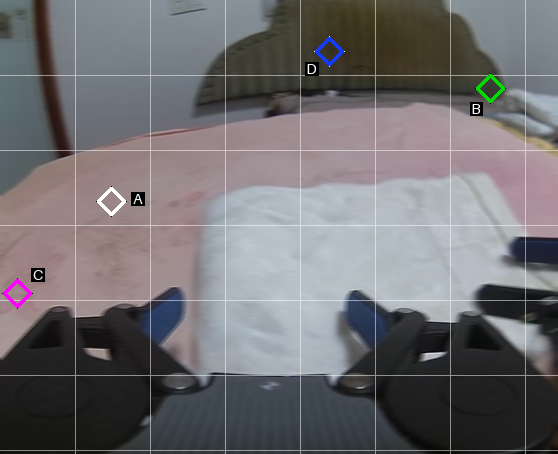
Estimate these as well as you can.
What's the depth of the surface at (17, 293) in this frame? 19.2 centimeters.
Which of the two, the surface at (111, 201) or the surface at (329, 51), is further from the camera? The surface at (329, 51).
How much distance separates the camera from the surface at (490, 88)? 169.6 centimeters.
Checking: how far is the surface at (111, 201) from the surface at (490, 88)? 244.9 centimeters.
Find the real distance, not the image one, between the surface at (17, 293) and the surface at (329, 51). 161.8 centimeters.
